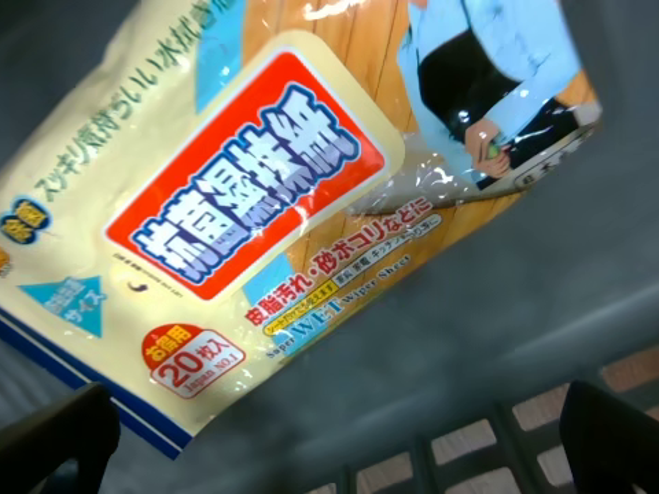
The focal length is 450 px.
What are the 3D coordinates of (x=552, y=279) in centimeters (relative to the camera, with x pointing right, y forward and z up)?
(8.7, 17.1, -1.3)

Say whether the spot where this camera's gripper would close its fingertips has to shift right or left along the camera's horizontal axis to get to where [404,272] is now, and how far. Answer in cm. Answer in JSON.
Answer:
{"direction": "right", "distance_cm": 2.4}

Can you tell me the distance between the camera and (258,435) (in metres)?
0.208

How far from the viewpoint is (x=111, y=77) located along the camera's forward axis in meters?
0.119

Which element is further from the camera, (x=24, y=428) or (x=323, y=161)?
(x=323, y=161)

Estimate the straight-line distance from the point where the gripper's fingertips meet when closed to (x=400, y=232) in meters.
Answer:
0.063

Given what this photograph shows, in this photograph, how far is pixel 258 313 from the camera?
161 millimetres

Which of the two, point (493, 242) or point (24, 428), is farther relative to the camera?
point (493, 242)

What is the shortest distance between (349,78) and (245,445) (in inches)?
6.85

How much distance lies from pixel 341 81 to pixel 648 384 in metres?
0.144

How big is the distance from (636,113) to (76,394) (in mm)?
184

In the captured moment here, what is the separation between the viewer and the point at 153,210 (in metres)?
0.136

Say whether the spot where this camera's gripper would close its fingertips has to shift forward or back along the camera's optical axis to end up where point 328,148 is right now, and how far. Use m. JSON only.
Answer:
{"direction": "forward", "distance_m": 0.027}

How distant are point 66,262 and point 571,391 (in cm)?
15.2

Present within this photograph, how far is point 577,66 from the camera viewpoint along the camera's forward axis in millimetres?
110

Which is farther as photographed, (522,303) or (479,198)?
(522,303)

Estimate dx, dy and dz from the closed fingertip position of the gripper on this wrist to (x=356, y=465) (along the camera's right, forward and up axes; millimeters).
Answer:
(10, 94, -59)

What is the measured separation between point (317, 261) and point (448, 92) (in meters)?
0.066

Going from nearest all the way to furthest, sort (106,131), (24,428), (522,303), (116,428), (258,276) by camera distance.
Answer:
(24,428)
(116,428)
(106,131)
(258,276)
(522,303)

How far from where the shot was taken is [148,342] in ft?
0.561

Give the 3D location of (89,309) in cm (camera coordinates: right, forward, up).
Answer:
(-8.6, 16.2, -2.3)

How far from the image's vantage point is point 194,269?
0.150m

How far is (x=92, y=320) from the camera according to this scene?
0.542 feet

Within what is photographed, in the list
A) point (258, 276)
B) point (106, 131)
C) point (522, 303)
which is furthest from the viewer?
point (522, 303)

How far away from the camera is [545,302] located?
6.87 inches

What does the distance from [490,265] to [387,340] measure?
5.2cm

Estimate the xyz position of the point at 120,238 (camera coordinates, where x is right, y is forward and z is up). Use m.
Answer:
(-0.067, 0.143, 0.003)
